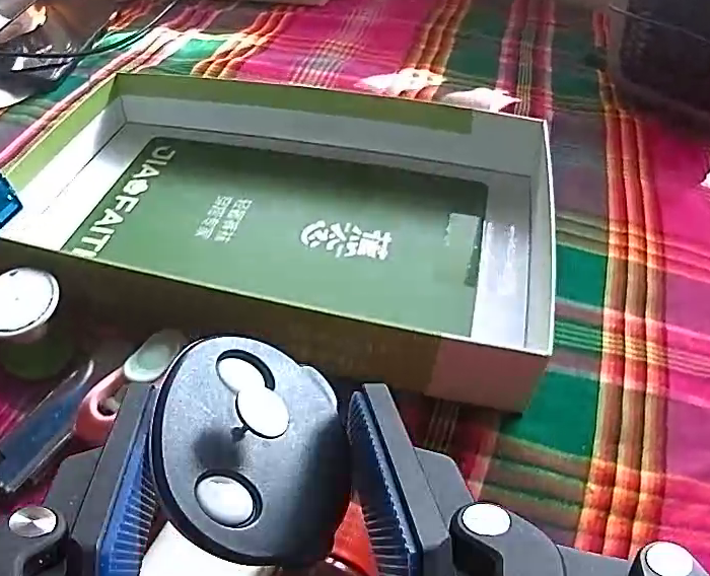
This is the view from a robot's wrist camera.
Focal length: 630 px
distance from camera to the point at (397, 538)?
Answer: Approx. 0.080 m.
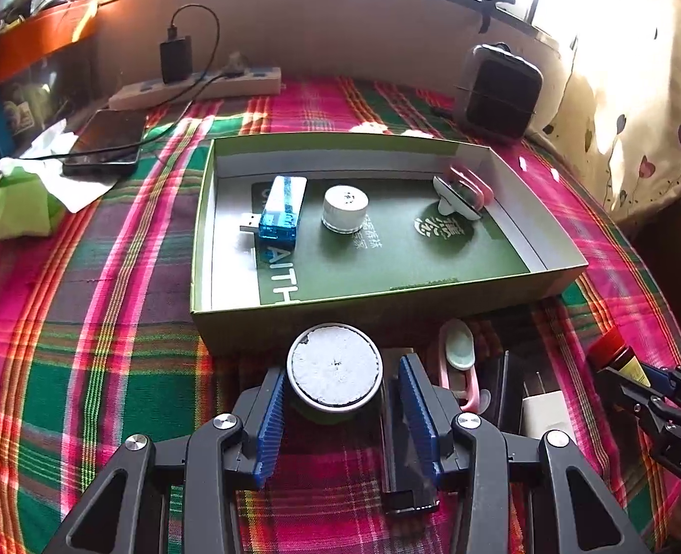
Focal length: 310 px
distance from camera to the point at (113, 124)?
Answer: Approx. 0.239 m.
